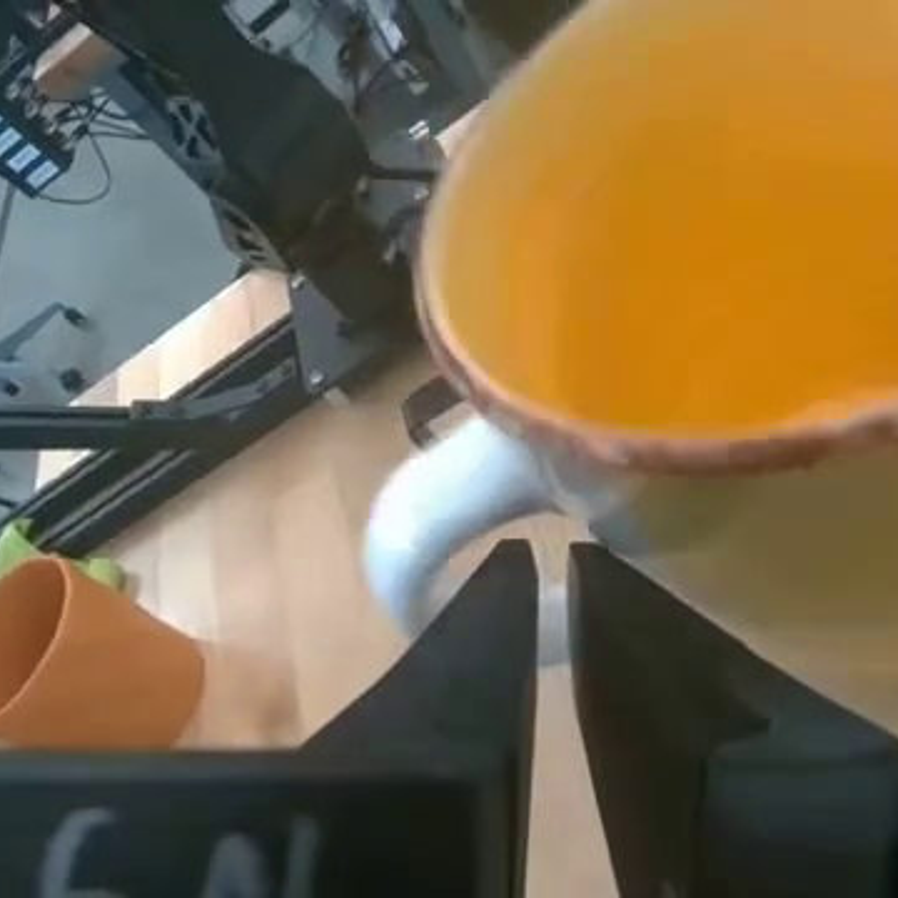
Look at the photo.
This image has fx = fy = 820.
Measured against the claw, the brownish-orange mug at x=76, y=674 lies left.
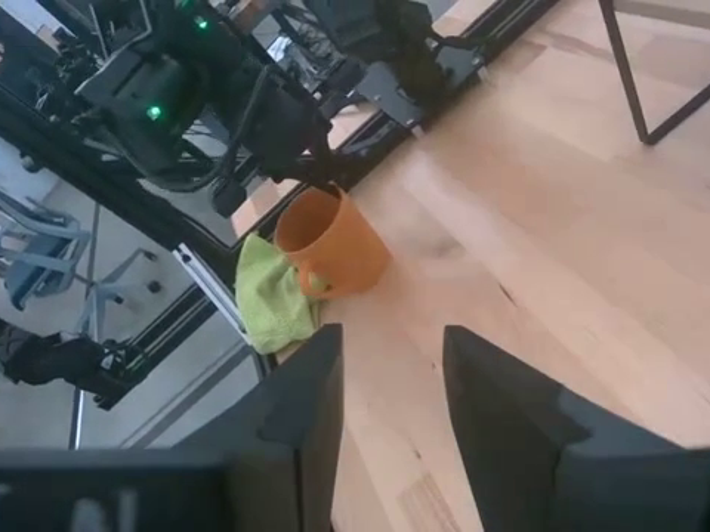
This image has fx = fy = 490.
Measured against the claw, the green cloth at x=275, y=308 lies left.
